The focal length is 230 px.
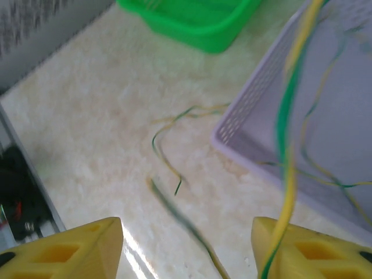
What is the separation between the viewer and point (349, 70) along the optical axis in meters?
0.37

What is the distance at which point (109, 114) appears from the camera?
0.45 m

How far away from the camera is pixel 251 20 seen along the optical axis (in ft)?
1.49

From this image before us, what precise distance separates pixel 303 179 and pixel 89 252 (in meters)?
0.33

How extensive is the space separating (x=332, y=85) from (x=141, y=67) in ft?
1.17

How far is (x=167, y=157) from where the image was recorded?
39.1 centimetres

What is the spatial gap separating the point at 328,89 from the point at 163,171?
0.974 feet

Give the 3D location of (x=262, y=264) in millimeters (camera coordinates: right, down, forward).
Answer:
(28, 45, 83)

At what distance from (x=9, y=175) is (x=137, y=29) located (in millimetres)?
394

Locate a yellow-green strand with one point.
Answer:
[289,146]

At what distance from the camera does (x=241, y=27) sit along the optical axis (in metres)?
0.43

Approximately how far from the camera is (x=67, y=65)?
1.761 ft

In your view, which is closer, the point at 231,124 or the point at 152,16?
the point at 231,124

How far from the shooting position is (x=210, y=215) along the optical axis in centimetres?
34.0

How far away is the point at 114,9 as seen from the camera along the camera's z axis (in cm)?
57.2

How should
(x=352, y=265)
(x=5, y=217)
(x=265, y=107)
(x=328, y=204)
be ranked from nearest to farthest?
(x=352, y=265) < (x=328, y=204) < (x=265, y=107) < (x=5, y=217)

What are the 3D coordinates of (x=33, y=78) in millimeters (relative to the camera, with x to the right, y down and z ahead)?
(-373, -155, 550)

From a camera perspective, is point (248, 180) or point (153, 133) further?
point (153, 133)
